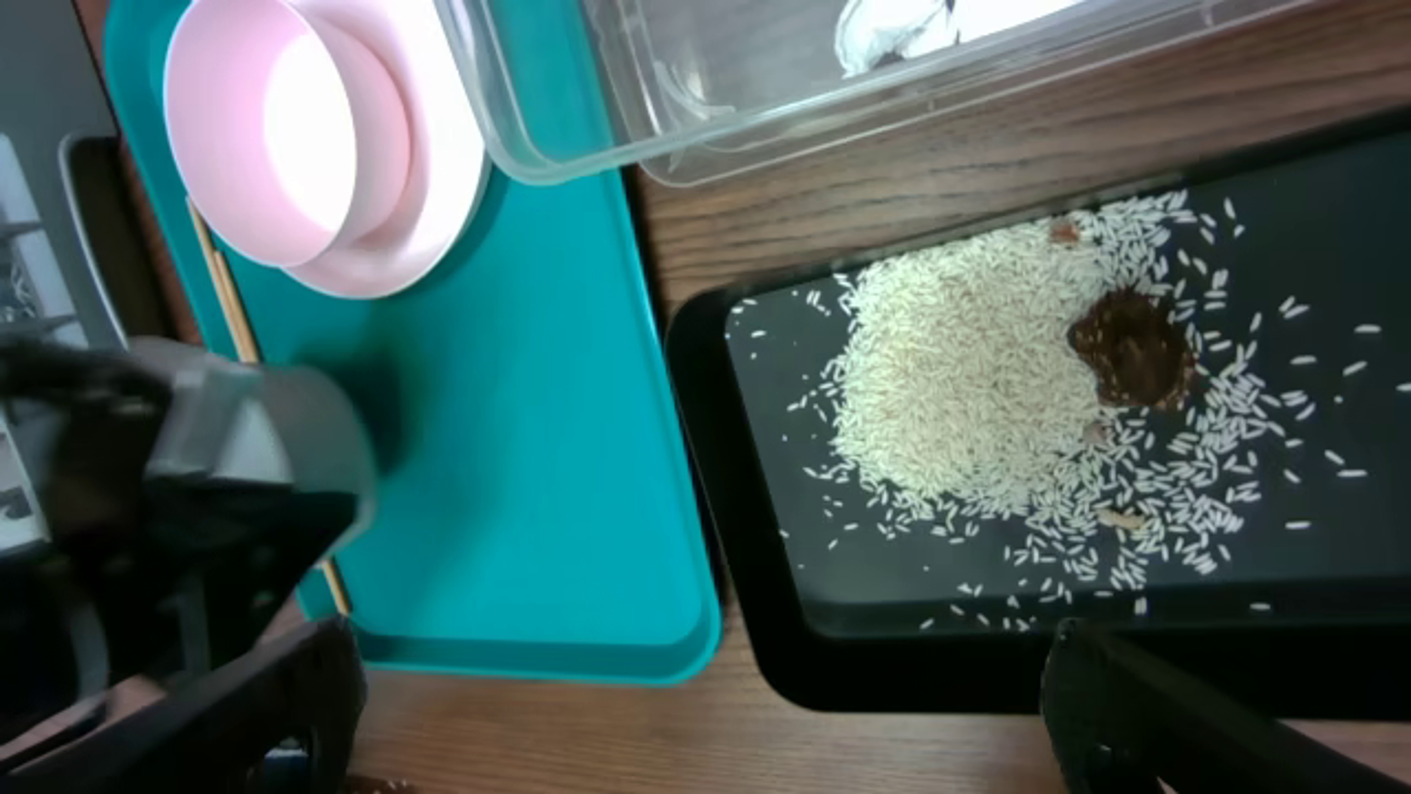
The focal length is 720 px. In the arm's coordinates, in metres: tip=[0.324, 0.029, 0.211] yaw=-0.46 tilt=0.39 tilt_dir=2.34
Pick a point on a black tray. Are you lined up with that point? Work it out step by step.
Black tray: pixel (1310, 658)
Spot straight below the gripper: (894, 334)
Gap right in the picture ≈ 0.157 m
Gap up in the picture ≈ -0.104 m
Picture right, in the arm's axes = (cos(yaw), sin(yaw)) = (cos(-0.46), sin(-0.46)) = (0.896, -0.444)
Picture up, in the arm's axes = (-sin(yaw), cos(yaw)) = (0.444, 0.896)
Move = gap right × picture right + gap up × picture up = 0.157 × (0.896, -0.444) + (-0.104) × (0.444, 0.896) = (0.094, -0.163) m
Target = tip + move = (0.324, 0.029) + (0.094, -0.163) = (0.418, -0.134) m
Distance to move = √(0.094² + (-0.163)²) = 0.188 m
Lined up (within 0.02 m)? 0.188 ≥ 0.02, so no
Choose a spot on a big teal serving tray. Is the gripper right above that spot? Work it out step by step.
Big teal serving tray: pixel (525, 570)
Spot straight below the gripper: (894, 334)
Gap right in the picture ≈ -0.189 m
Gap up in the picture ≈ -0.153 m
Picture right, in the arm's axes = (cos(yaw), sin(yaw)) = (cos(-0.46), sin(-0.46)) = (0.896, -0.444)
Picture up, in the arm's axes = (-sin(yaw), cos(yaw)) = (0.444, 0.896)
Move = gap right × picture right + gap up × picture up = -0.189 × (0.896, -0.444) + (-0.153) × (0.444, 0.896) = (-0.237, -0.053) m
Target = tip + move = (0.324, 0.029) + (-0.237, -0.053) = (0.087, -0.024) m
Distance to move = √((-0.237)² + (-0.053)²) = 0.243 m
Lined up (within 0.02 m)? 0.243 ≥ 0.02, so no
